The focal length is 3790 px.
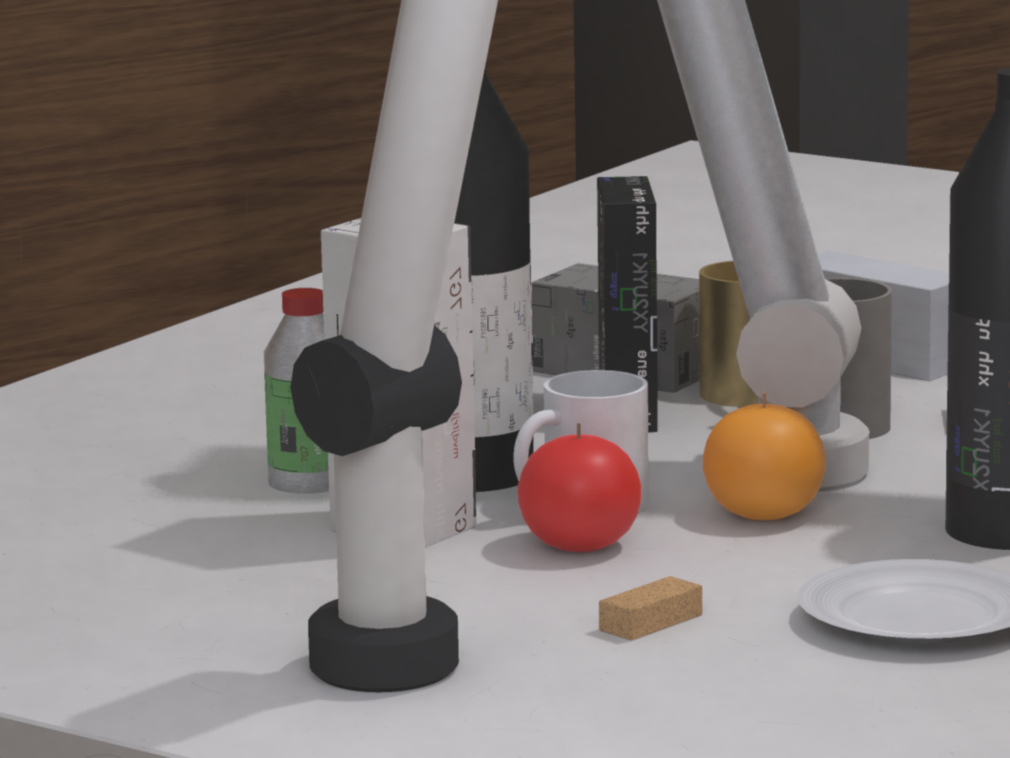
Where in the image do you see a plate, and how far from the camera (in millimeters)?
[911,600], 2389 millimeters

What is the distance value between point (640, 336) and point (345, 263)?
1.084 ft

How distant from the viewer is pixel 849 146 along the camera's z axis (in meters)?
4.236

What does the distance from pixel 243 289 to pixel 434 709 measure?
3.524 metres

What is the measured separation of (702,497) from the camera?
8.586ft

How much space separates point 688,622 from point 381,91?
11.420 ft

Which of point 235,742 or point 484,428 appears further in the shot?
point 484,428

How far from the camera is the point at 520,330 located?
262.5 cm

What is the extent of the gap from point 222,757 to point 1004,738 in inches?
17.58

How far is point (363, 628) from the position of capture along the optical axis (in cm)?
226.2

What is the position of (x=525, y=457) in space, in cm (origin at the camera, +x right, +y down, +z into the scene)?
(1.4, 5.3, 254.7)

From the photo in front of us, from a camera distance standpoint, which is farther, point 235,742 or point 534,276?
point 534,276

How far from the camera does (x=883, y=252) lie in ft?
10.789

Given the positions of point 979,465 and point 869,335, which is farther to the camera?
point 869,335

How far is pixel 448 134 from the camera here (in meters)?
2.152

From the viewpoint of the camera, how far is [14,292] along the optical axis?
5496mm

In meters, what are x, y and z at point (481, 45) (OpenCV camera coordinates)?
(-0.014, -0.188, 2.136)

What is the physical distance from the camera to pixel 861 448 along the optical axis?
263.5 centimetres
